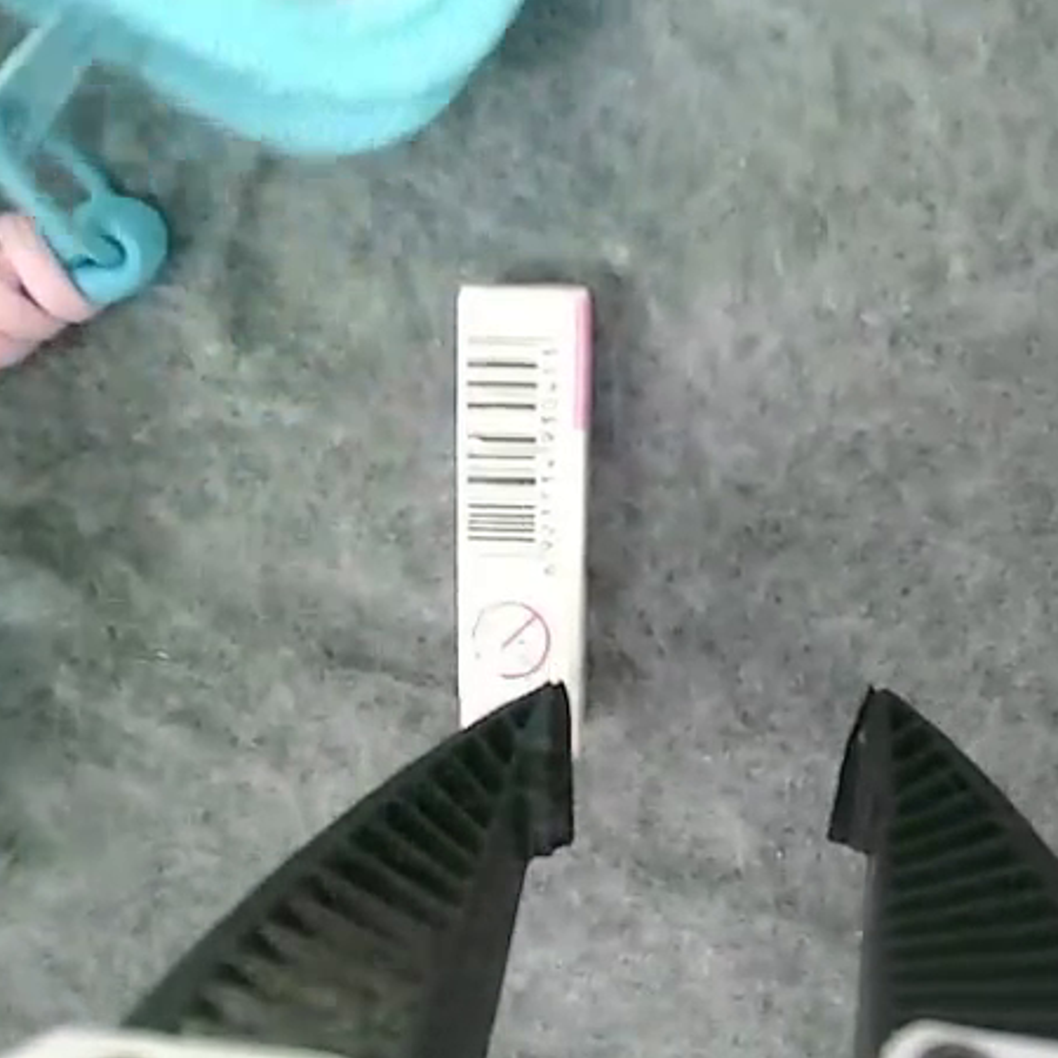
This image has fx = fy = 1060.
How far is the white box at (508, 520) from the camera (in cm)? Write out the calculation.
Actual size ≈ 1.7 cm
Endpoints: (457, 520), (586, 520)
Size in pixels = 586 - 457 = 129 px
Depth = focal length · actual size / size in pixels = 1060 · 1.7 / 129 = 14.0 cm
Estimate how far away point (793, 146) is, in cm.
14.4
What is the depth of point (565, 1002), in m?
0.161
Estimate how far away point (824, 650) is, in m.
0.153
